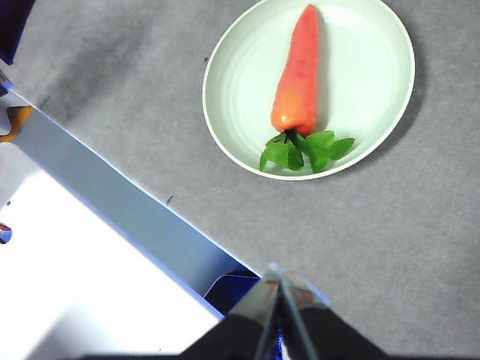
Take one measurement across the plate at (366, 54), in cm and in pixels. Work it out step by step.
Actual size ≈ 19.8 cm
Edge pixels: (203, 86), (412, 86)
Size in the image = 412 − 203 = 209 px
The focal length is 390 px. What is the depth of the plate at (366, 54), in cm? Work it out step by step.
Distance = focal length × actual size / size in the image = 390 × 19.8 / 209 = 36.9 cm
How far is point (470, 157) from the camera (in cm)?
33.4
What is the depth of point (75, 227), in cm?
42.1
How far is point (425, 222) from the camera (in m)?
0.33
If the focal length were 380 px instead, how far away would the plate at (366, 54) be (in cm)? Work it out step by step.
Distance = focal length × actual size / size in the image = 380 × 19.8 / 209 = 36.0 cm
